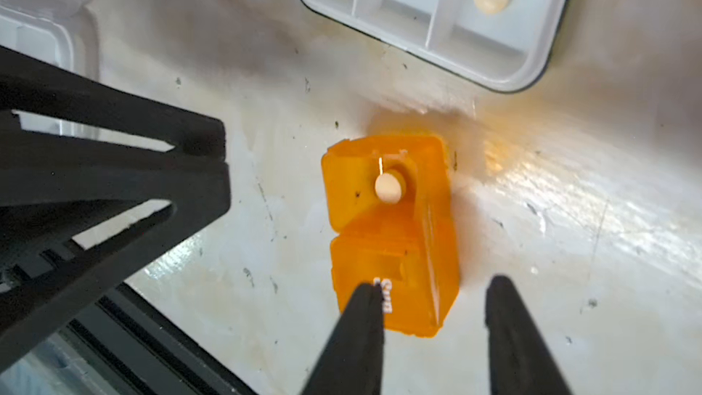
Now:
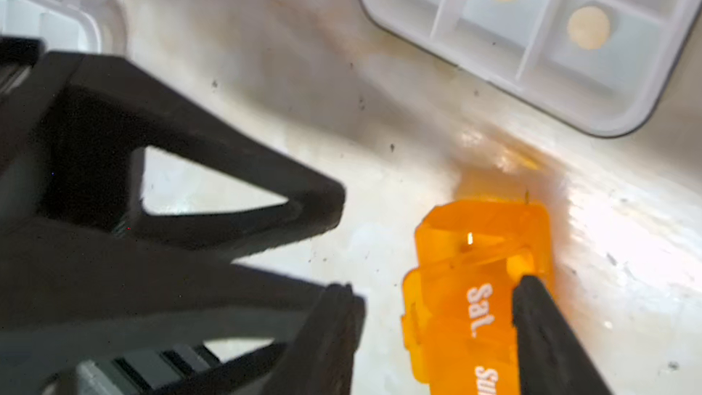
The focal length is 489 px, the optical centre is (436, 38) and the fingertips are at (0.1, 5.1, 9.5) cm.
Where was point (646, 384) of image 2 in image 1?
[570, 323]
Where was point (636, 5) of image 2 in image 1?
out of view
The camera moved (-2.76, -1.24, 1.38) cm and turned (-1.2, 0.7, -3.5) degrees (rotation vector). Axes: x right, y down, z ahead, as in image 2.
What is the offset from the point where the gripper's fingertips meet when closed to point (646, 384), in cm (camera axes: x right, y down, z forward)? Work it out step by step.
In image 1: (570, 323)
Lens distortion: small
Corrected for the turn = (570, 323) rotated by (1.2, -0.7, 3.5) degrees = (545, 316)
Shift in x = 545 - 646 = -101 px
Pixels from centre = 545 - 436 = 109 px
Depth = (focal length * move right - pixels from centre * move ahead) / shift = (489 * (-2.76) - 109 * 1.38) / (-101) = (-1349.64 - 150.42) / (-101) = -1500.06 / (-101) = 14.9 cm
Right of the camera ≈ 6.4 cm
Down from the camera ≈ 9.9 cm
From the fingertips = (right, down, depth) - fingertips = (6.4, 9.9, 14.9) - (0.1, 5.1, 9.5) = (6.3, 4.8, 5.4) cm
Between the fingers? no
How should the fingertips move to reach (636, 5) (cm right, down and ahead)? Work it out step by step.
In image 1: out of view, so can't triangulate
Estimated depth ≈ 13.1 cm
Right of the camera = (x - centre x) * depth / focal length = (636 - 436) * 13.1 / 489 = 5.4 cm
Down from the camera = (y - centre y) * depth / focal length = (5 - 38) * 13.1 / 489 = -0.9 cm
From the fingertips = (right, down, depth) - fingertips = (5.4, -0.9, 13.1) - (0.1, 5.1, 9.5) = (5.3, -6.0, 3.6) cm
Between the fingers? no
